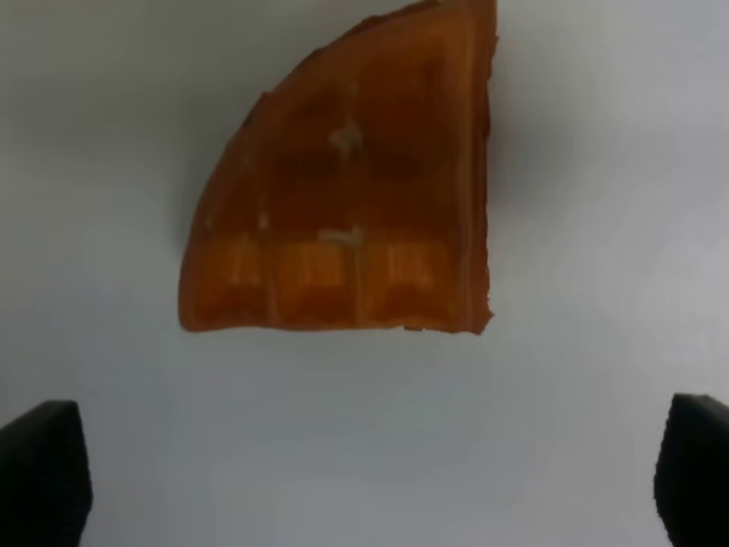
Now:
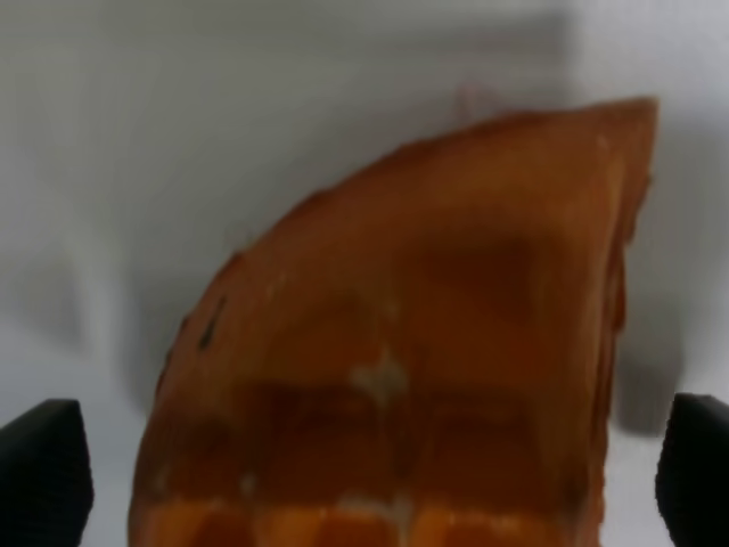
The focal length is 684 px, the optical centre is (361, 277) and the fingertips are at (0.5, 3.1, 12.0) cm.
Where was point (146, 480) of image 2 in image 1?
[201, 221]
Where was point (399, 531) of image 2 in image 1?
[355, 253]
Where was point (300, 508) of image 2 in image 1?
[294, 240]
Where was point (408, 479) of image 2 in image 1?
[361, 211]
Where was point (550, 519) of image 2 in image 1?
[445, 237]
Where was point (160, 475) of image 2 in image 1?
[209, 216]
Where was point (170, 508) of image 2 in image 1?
[213, 241]
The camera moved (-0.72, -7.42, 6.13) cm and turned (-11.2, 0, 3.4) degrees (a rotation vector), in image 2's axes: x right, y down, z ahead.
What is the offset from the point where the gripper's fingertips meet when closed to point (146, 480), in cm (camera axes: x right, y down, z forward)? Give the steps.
Same point in image 1: (201, 221)
Lens distortion: small
With the camera's turn undone = (201, 221) rotated by (11.2, 0, -3.4) degrees = (188, 93)
Disparity in y = 93 - 480 = -387 px
Pixels from centre = 93 - 277 = -184 px
Depth = (focal length * move down - pixels from centre * move ahead) / disparity = (684 * (-7.42) - (-184) * 6.13) / (-387) = (-5075.28 - (-1127.92)) / (-387) = -3947.36 / (-387) = 10.2 cm
Right of the camera = (x - centre x) * depth / focal length = (146 - 361) * 10.2 / 684 = -3.2 cm
Down from the camera = (y - centre y) * depth / focal length = (480 - 277) * 10.2 / 684 = 3.0 cm
Offset = (right, down, depth) - fingertips = (-3.2, 3.0, 10.2) - (0.5, 3.1, 12.0) = (-3.7, -0.1, -1.8) cm
Is that point where the fingertips would close? maybe
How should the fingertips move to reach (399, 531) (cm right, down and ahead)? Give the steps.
Same point in image 1: (355, 253)
Lens distortion: small
With the camera's turn undone = (355, 253) rotated by (11.2, 0, -3.4) degrees = (349, 117)
Disparity in y = 117 - 531 = -414 px
Pixels from centre = 117 - 277 = -160 px
Depth = (focal length * move down - pixels from centre * move ahead) / disparity = (684 * (-7.42) - (-160) * 6.13) / (-414) = (-5075.28 - (-980.8)) / (-414) = -4094.48 / (-414) = 9.9 cm
Right of the camera = (x - centre x) * depth / focal length = (399 - 361) * 9.9 / 684 = 0.5 cm
Down from the camera = (y - centre y) * depth / focal length = (531 - 277) * 9.9 / 684 = 3.7 cm
Offset = (right, down, depth) - fingertips = (0.5, 3.7, 9.9) - (0.5, 3.1, 12.0) = (0.0, 0.6, -2.1) cm
Is that point where the fingertips would close? yes
